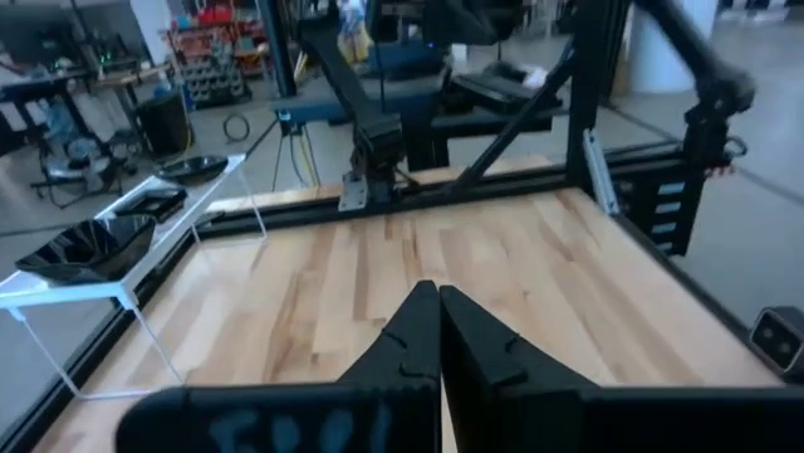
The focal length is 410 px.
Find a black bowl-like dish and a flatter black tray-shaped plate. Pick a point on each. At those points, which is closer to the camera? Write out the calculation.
Black bowl-like dish: at (96, 237), depth ≈ 41.2 cm
Flatter black tray-shaped plate: at (160, 201), depth ≈ 51.1 cm
Depths: 41.2 < 51.1
Closer to the camera: black bowl-like dish
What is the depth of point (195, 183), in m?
0.568
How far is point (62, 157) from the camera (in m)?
3.636
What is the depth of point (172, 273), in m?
0.667
